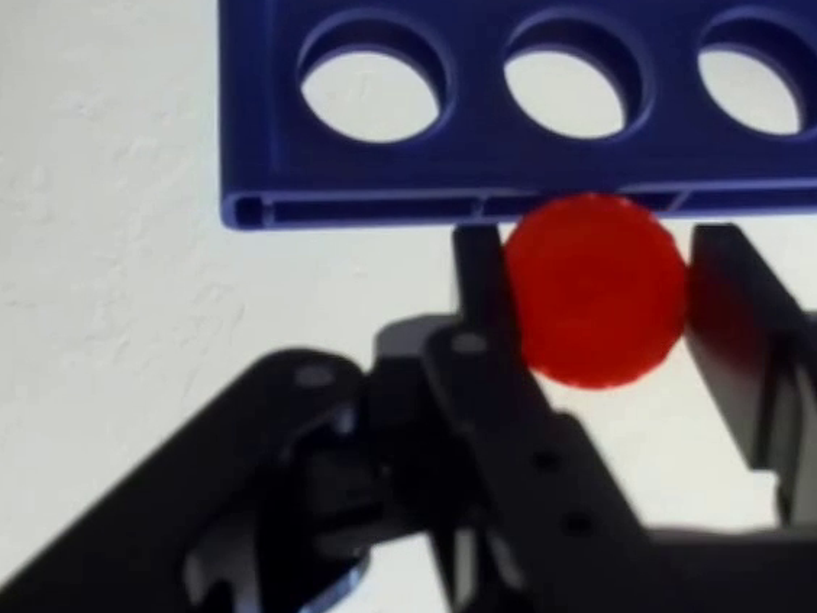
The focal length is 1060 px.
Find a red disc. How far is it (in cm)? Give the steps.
Pixel: (596, 260)
Endpoints: (582, 194), (618, 385)
Apparent span = sqrt((618 - 582)^2 + (385 - 194)^2) = 194 px
Physical span: about 2.9 cm
Distance = focal length * physical span / apparent span = 1060 * 2.9 / 194 = 15.8 cm
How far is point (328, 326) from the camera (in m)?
0.31
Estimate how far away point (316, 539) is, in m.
0.12
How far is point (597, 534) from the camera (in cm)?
8.7
